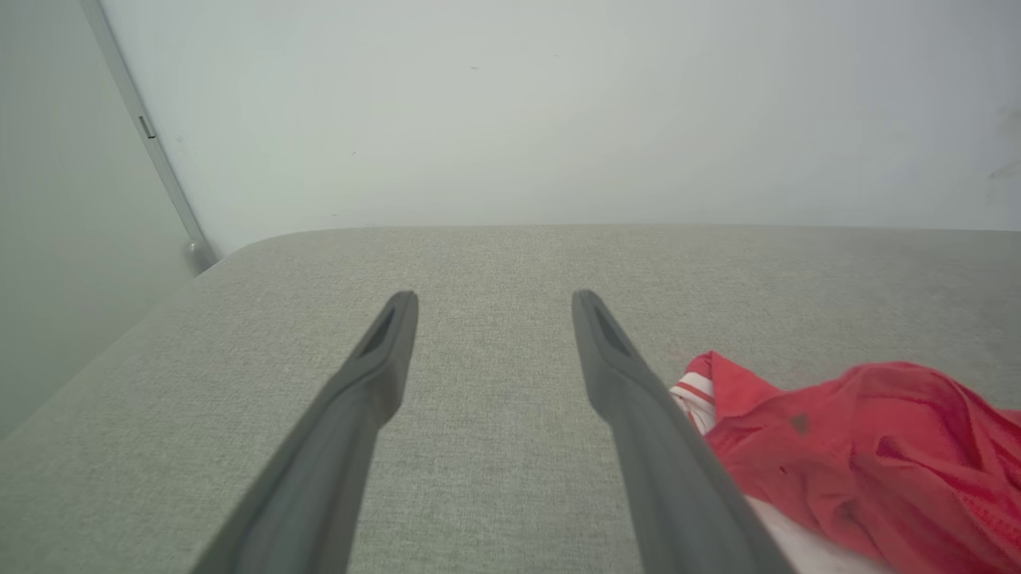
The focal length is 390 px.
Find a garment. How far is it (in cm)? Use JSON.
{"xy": [877, 451], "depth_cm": 13.6}
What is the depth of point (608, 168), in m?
0.625
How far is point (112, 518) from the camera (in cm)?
18.8
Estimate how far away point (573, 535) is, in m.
0.177
